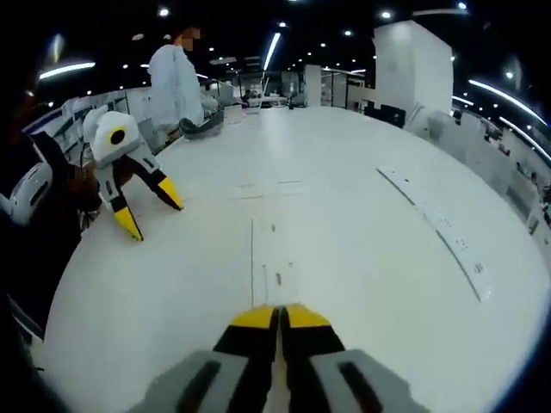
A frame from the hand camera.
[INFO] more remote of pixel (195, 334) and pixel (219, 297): Pixel (219, 297)
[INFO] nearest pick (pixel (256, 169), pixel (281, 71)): Pixel (256, 169)
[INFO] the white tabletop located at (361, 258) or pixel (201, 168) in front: The white tabletop located at (361, 258)
